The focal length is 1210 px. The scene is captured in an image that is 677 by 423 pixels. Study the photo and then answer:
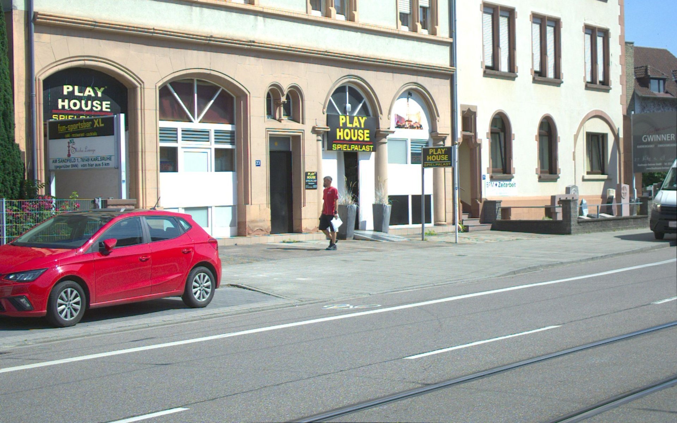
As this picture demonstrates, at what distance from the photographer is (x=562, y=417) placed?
830cm

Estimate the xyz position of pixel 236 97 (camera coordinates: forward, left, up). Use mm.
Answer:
(29262, 2429, 2654)

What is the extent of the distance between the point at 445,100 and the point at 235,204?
30.4 ft

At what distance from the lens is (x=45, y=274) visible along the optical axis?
50.2 feet

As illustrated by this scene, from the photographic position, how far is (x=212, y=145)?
1124 inches

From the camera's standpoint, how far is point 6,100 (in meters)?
23.1

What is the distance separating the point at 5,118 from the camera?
2309 centimetres

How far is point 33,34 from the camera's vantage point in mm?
24153

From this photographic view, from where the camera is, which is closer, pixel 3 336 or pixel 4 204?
pixel 3 336

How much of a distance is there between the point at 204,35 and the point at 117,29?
275cm

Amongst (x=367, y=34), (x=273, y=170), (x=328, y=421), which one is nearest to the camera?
(x=328, y=421)

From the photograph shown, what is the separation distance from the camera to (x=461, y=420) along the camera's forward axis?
8301 mm

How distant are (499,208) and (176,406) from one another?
2929cm

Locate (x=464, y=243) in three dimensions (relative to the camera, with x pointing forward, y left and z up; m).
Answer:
(31.39, -3.34, -0.94)

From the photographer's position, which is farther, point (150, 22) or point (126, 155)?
point (150, 22)

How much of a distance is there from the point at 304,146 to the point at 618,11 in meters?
18.9

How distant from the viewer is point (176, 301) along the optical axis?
1706cm

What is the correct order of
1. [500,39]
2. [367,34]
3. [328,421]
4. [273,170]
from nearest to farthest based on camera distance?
[328,421]
[273,170]
[367,34]
[500,39]

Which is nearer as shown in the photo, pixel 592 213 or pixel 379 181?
pixel 379 181

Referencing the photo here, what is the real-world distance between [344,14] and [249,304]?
15025mm

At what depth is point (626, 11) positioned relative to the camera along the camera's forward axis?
4553 centimetres

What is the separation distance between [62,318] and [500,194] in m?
24.4

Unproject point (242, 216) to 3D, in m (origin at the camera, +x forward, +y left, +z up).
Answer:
(29.36, 2.29, -0.23)
